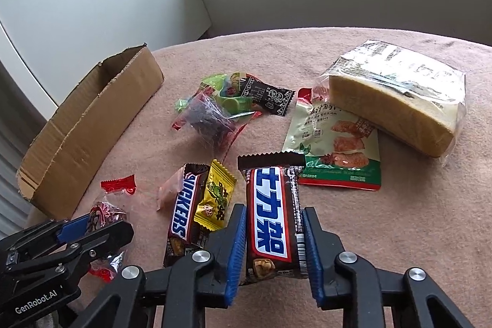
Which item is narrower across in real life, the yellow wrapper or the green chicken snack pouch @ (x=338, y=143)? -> yellow wrapper
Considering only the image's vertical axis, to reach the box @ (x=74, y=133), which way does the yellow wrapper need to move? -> up
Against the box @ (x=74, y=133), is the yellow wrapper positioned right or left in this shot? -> right
